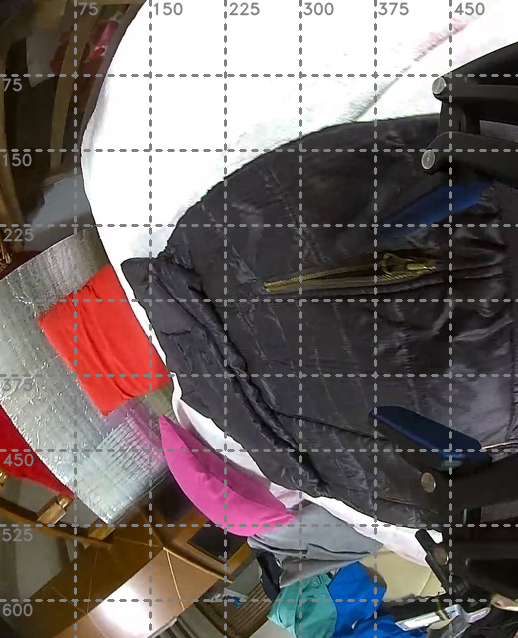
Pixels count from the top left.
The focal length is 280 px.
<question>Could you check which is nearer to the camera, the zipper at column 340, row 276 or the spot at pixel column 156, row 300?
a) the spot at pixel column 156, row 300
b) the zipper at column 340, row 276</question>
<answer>b)</answer>
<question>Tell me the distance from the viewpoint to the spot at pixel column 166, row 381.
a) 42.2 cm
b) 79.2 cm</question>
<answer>b)</answer>
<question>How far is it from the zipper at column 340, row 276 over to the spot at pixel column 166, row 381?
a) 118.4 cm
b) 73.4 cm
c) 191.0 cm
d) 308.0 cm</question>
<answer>b)</answer>
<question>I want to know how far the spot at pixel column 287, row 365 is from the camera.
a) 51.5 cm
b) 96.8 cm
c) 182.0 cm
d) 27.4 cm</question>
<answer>d)</answer>
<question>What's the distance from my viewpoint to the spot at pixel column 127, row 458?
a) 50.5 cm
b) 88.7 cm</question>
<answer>b)</answer>
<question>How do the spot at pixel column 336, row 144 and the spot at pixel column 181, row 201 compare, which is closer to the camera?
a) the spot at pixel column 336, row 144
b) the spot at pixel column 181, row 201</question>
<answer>a)</answer>
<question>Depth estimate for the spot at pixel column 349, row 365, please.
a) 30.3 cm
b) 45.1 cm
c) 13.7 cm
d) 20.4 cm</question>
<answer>d)</answer>
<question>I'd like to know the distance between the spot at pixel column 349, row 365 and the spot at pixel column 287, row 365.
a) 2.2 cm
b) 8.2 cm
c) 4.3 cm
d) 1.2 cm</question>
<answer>b)</answer>
